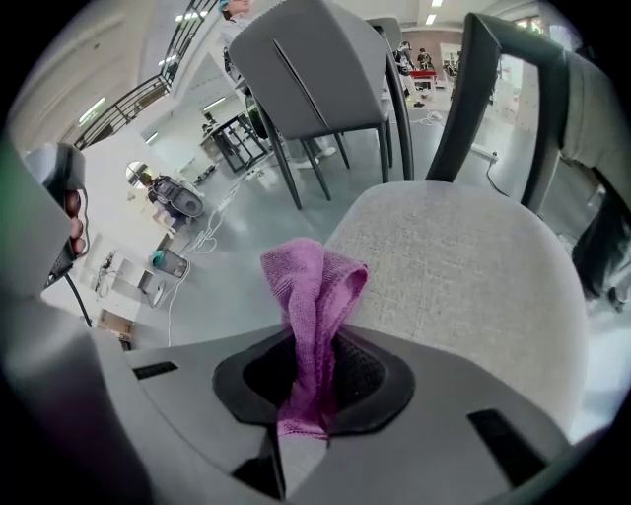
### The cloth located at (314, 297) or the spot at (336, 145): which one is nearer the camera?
The cloth located at (314, 297)

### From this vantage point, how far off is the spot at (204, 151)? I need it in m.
3.716 m

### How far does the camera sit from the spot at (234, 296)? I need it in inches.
31.7 in

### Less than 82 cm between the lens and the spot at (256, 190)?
No

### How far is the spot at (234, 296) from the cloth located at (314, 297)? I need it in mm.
910 mm

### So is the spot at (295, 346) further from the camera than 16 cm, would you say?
No

